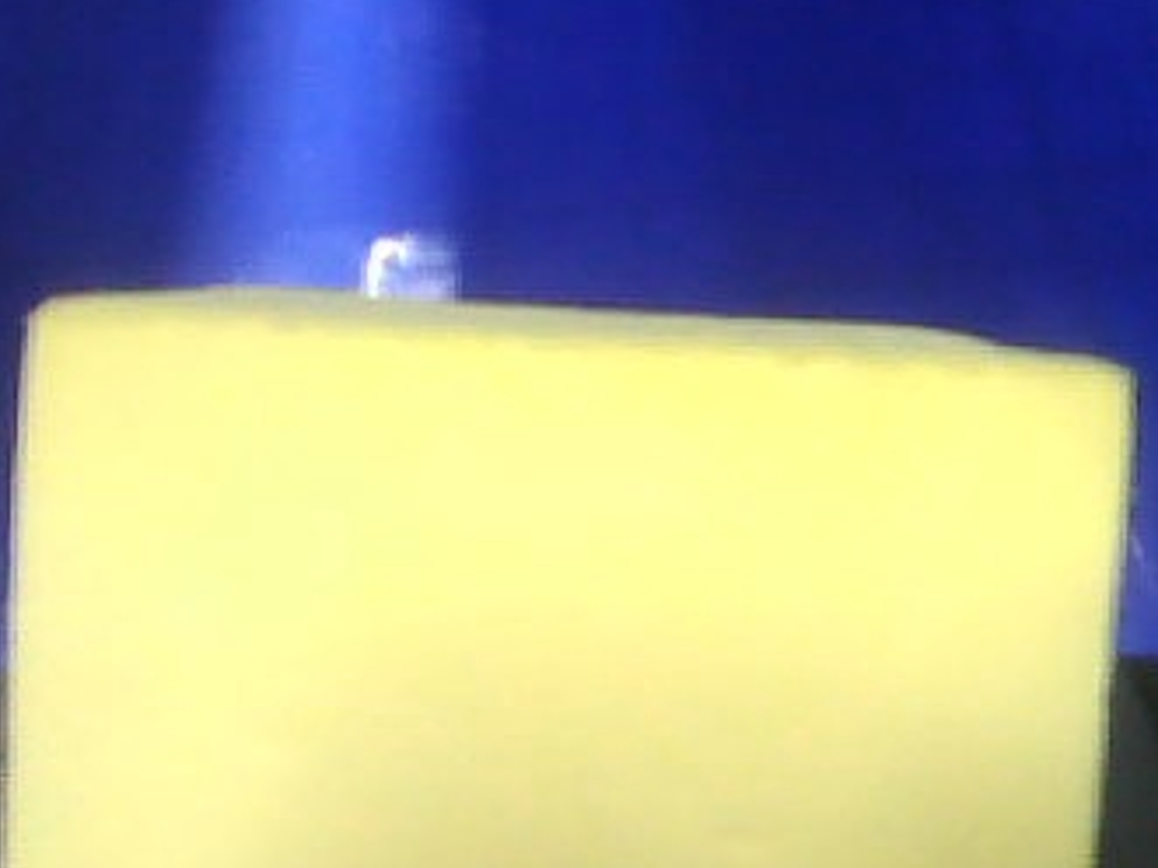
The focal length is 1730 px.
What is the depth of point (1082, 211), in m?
0.394
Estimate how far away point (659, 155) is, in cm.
41.9
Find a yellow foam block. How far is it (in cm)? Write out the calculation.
Location: (558, 719)
Edge pixels: (12, 745), (1096, 786)
Apparent span = √((1096 − 12)² + (786 − 745)²) = 1085 px
True span ≈ 5.4 cm
Depth = focal length × true span / apparent span = 1730 × 5.4 / 1085 = 8.6 cm
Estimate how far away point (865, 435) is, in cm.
8.4
